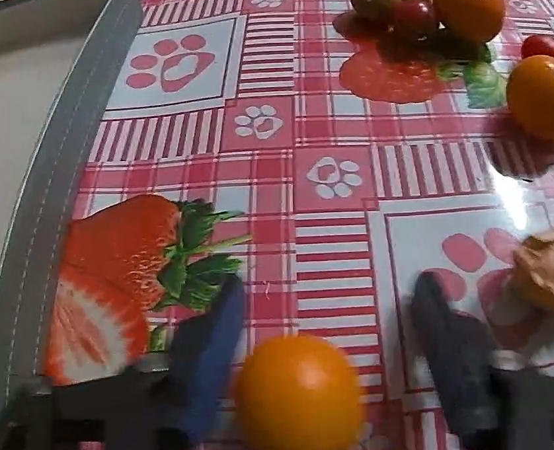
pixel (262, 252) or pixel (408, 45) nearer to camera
pixel (262, 252)
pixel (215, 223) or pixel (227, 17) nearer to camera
pixel (215, 223)
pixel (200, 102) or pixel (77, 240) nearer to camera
pixel (77, 240)
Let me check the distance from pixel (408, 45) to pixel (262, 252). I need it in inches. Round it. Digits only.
5
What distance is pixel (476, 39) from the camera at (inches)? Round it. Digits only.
6
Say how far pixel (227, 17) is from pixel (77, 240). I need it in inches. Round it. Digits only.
6
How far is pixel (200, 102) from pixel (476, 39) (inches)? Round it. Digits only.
5
